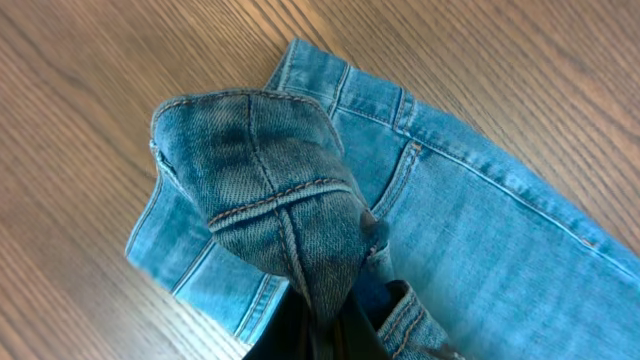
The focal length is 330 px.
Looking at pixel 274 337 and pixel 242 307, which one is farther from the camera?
pixel 242 307

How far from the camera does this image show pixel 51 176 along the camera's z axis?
244mm

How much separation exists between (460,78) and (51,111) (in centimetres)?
30.3

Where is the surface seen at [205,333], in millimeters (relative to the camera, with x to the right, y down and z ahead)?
(-89, 117, 248)

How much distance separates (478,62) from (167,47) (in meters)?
0.23

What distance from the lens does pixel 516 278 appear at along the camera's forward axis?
0.780 ft

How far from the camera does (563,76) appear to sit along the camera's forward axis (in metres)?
0.23

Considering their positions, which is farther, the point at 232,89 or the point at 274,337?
the point at 232,89

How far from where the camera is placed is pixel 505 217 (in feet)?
0.78

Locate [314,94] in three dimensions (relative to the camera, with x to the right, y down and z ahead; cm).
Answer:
(-0.5, -6.2, 23.3)

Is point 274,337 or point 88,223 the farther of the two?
point 88,223

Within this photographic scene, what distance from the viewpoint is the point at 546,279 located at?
237 millimetres

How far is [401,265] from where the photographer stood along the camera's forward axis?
0.783 feet

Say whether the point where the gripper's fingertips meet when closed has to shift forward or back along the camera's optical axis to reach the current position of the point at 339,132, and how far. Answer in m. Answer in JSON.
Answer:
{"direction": "forward", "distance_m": 0.139}

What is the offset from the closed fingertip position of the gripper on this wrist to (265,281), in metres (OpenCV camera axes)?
(-0.038, 0.038, 0.135)

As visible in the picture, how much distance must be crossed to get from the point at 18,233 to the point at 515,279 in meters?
0.38

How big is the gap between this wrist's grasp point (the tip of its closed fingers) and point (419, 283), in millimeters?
167

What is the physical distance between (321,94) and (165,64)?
0.12 meters

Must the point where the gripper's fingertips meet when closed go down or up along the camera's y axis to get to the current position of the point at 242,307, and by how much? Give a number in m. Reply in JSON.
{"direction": "down", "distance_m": 0.059}

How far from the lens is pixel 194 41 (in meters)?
0.23

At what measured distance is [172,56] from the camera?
0.24 meters

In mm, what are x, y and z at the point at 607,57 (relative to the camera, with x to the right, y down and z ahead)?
(204, -88, 229)

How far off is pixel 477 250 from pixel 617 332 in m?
0.12

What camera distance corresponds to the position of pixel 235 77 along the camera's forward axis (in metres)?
0.24

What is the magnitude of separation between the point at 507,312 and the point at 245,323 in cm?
19.4
